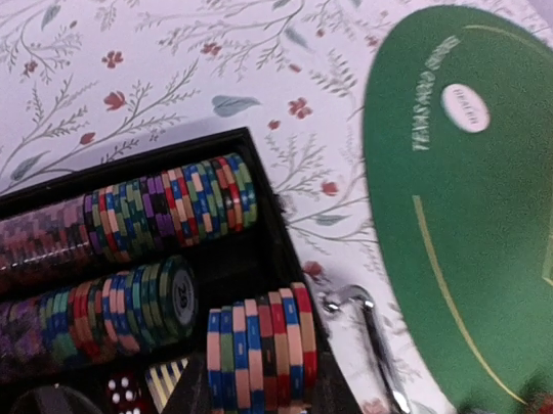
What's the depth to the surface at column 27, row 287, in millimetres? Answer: 135 mm
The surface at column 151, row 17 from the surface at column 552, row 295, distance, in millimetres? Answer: 400 mm
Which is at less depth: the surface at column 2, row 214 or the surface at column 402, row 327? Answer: the surface at column 2, row 214
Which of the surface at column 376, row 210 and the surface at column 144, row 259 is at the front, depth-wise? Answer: the surface at column 144, row 259
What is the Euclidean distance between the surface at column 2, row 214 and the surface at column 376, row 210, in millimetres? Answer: 219 mm
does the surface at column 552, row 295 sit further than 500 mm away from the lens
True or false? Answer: false
